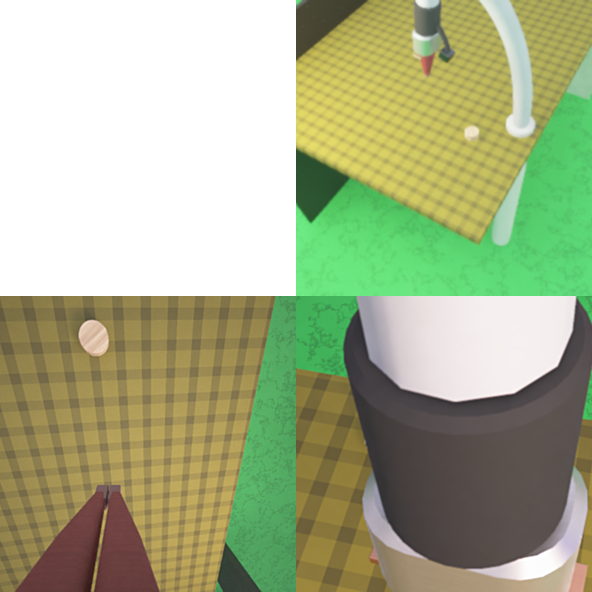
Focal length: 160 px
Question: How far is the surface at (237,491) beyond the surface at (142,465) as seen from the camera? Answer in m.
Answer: 1.268 m

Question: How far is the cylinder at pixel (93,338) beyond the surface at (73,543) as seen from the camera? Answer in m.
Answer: 0.176 m

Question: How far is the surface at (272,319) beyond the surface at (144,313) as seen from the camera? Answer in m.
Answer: 0.900 m

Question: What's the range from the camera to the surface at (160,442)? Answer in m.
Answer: 0.338 m

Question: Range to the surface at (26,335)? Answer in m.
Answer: 0.231 m

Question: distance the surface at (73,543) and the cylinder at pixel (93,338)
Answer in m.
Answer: 0.268 m

